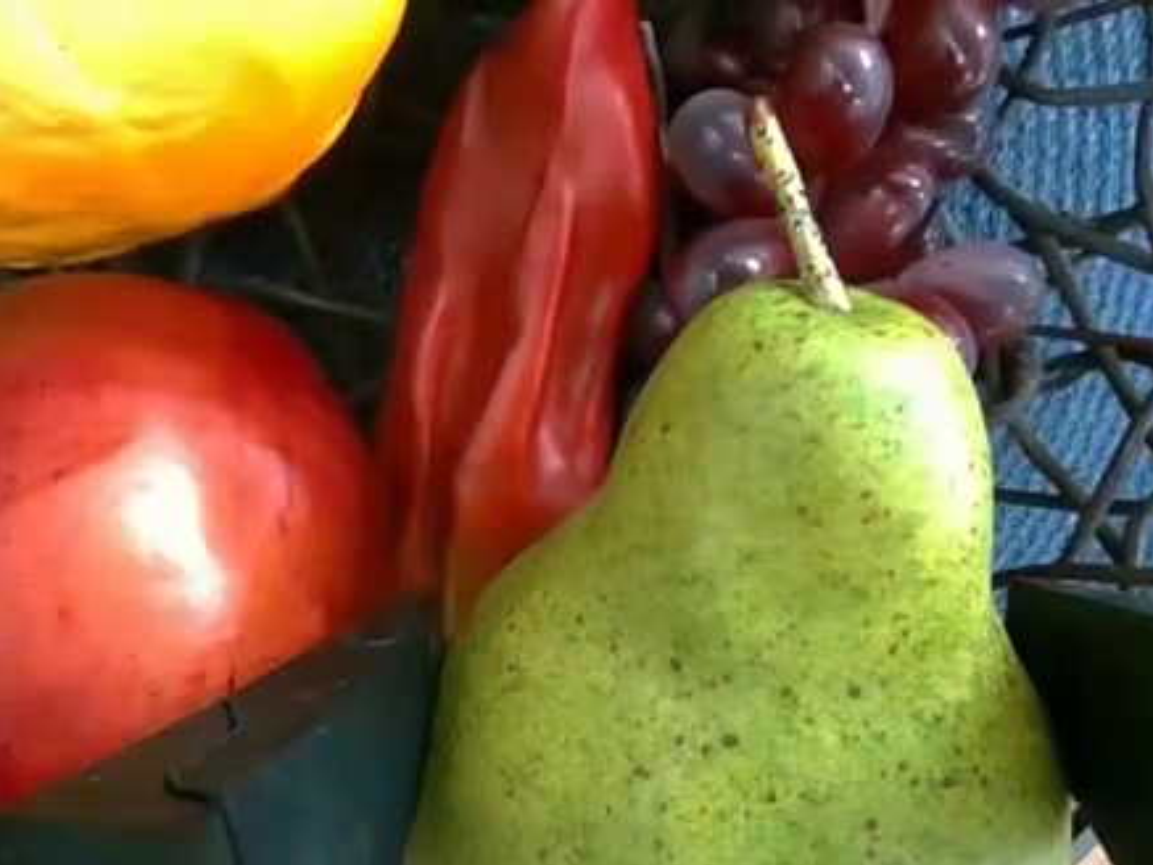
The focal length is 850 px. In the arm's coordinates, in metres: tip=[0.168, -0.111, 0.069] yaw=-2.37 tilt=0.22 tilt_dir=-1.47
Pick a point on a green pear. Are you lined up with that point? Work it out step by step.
Green pear: pixel (747, 634)
Spot straight below the gripper: (727, 618)
Error right in the picture ≈ -0.004 m
Error up in the picture ≈ 0.007 m
Picture right, in the arm's axes = (cos(yaw), sin(yaw)) = (cos(-2.37), sin(-2.37)) = (-0.717, -0.697)
Picture up, in the arm's axes = (-sin(yaw), cos(yaw)) = (0.697, -0.717)
Move = error right × picture right + error up × picture up = -0.004 × (-0.717, -0.697) + 0.007 × (0.697, -0.717) = (0.008, -0.002) m
Goal = tip + move = (0.168, -0.111) + (0.008, -0.002) = (0.176, -0.113) m
Distance to move = √(0.008² + (-0.002)²) = 0.008 m
Lined up (within 0.02 m)? 0.008 < 0.02, so yes
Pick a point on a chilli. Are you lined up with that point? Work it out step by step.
Chilli: pixel (523, 291)
Spot straight below the gripper: (727, 618)
Error right in the picture ≈ -0.025 m
Error up in the picture ≈ 0.041 m
Picture right, in the arm's axes = (cos(yaw), sin(yaw)) = (cos(-2.37), sin(-2.37)) = (-0.717, -0.697)
Picture up, in the arm's axes = (-sin(yaw), cos(yaw)) = (0.697, -0.717)
Move = error right × picture right + error up × picture up = -0.025 × (-0.717, -0.697) + 0.041 × (0.697, -0.717) = (0.047, -0.012) m
Goal = tip + move = (0.168, -0.111) + (0.047, -0.012) = (0.215, -0.123) m
Distance to move = √(0.047² + (-0.012)²) = 0.049 m
Lined up (within 0.02 m)? 0.049 ≥ 0.02, so no
